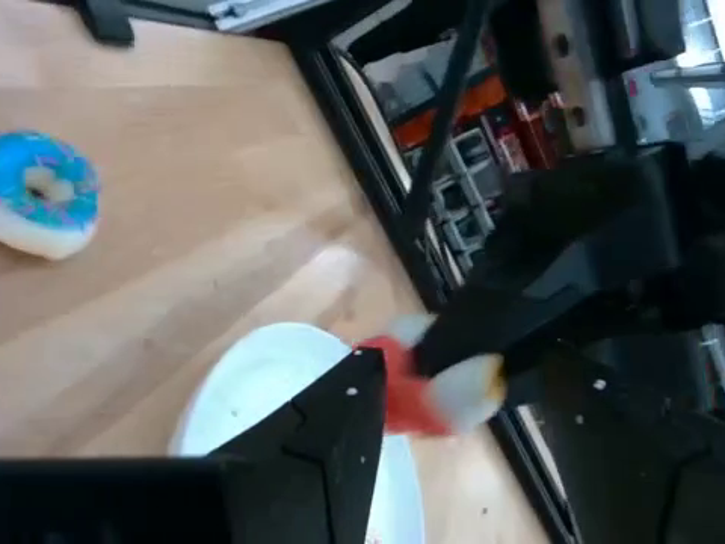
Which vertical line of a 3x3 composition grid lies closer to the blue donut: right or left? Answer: left
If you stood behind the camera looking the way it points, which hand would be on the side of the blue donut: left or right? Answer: left
